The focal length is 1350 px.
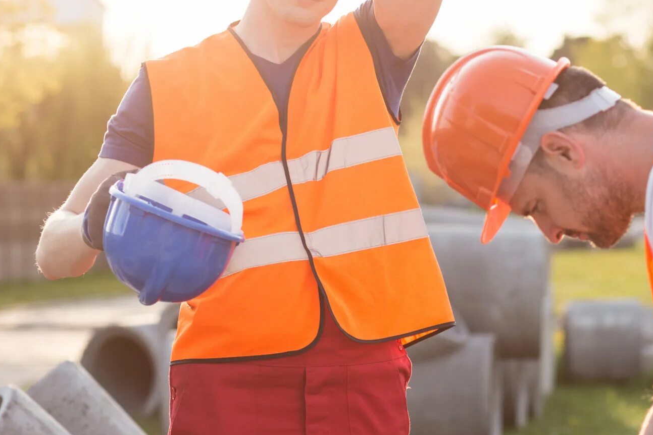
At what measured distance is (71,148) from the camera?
36.4 meters

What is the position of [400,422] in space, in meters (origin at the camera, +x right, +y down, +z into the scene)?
(0.18, 0.50, 3.29)

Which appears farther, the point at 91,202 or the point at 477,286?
the point at 477,286

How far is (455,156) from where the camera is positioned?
2.75 meters

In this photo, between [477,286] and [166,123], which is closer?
[166,123]

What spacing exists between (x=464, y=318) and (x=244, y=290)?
5.99 m

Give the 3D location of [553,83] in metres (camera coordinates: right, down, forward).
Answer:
(0.45, -0.27, 2.67)

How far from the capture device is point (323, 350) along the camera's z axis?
3.22m

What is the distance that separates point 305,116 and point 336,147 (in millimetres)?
110

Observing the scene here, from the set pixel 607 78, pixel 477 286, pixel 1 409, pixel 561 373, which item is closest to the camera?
pixel 1 409

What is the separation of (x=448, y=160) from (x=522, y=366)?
715 cm

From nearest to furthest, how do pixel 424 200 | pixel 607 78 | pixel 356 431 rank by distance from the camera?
1. pixel 356 431
2. pixel 424 200
3. pixel 607 78

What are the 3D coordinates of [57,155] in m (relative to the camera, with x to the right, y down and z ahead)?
(-7.15, -1.66, 36.57)

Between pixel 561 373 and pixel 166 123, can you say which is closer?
pixel 166 123

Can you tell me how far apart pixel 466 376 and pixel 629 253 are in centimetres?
3070

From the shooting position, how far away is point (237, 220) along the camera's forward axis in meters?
3.06

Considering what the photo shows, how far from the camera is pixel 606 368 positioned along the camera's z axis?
473 inches

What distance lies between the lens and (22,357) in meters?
14.7

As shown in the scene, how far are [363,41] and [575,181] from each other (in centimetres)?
100

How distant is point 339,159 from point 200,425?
0.73 m

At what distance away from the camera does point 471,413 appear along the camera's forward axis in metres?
8.35

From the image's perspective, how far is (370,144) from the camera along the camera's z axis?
11.1 ft

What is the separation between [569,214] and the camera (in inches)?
104
